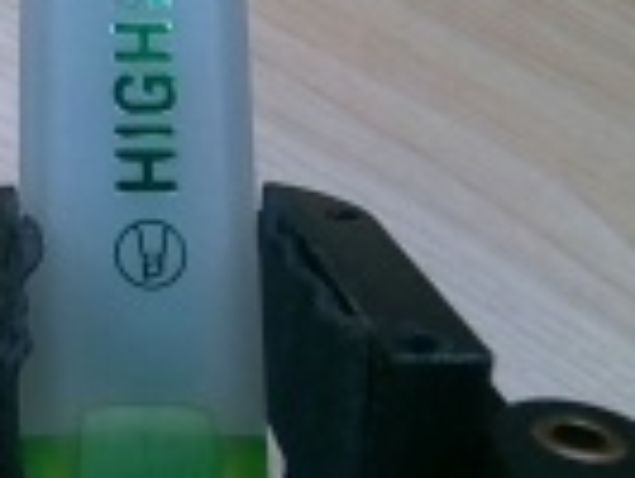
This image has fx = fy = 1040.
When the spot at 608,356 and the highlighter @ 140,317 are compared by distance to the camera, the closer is the highlighter @ 140,317.
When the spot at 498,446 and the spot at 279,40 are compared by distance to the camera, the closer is the spot at 498,446.
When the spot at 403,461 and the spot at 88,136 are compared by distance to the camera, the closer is the spot at 403,461.
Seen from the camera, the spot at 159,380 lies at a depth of 0.093 m.
